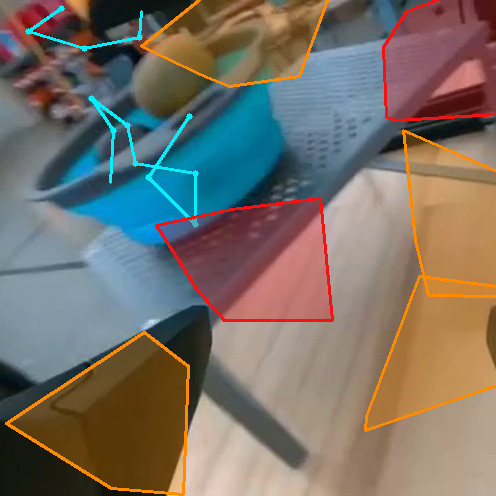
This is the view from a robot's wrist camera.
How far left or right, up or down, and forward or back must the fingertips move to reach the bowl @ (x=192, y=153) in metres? left: 0.078 m, up: 0.022 m, forward: 0.156 m
